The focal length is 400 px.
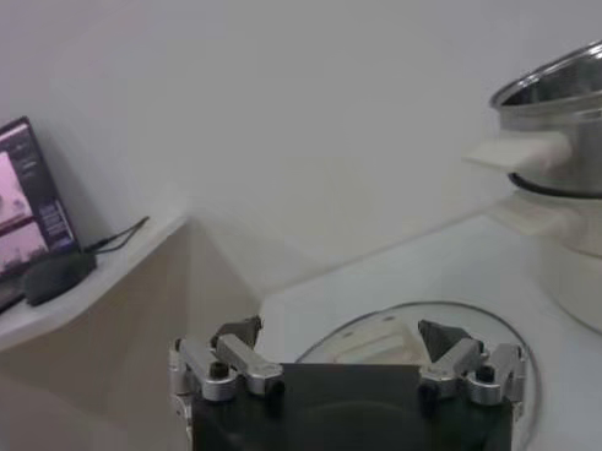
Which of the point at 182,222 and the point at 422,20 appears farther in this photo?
the point at 182,222

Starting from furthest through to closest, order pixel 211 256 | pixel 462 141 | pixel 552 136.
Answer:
pixel 211 256, pixel 462 141, pixel 552 136

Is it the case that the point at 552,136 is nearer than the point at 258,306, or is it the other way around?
the point at 552,136

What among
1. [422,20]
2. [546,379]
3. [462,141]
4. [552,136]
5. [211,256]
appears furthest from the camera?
[211,256]

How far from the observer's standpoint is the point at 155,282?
79.2 cm

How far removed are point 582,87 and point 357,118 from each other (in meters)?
0.322

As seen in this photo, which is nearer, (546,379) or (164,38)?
(546,379)

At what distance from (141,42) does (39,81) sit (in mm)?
197

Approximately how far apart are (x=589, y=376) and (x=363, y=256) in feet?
1.416

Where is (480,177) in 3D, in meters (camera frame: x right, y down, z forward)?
(0.299, -0.081, 0.656)

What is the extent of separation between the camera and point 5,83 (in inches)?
28.17

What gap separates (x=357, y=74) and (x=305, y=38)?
0.317 feet

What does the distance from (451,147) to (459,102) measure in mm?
72

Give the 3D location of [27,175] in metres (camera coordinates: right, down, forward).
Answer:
(-0.471, -0.085, 0.720)

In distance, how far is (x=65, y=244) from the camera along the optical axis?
72.0 cm

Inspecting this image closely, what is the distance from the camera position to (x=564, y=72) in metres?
0.412

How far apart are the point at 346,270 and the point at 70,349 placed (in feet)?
1.997

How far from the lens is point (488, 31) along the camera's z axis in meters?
0.586

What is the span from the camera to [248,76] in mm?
657

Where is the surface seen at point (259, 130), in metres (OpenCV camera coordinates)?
(-0.069, -0.158, 0.681)

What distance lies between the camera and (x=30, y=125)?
0.710 meters

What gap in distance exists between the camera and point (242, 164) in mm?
703

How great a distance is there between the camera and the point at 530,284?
451 millimetres
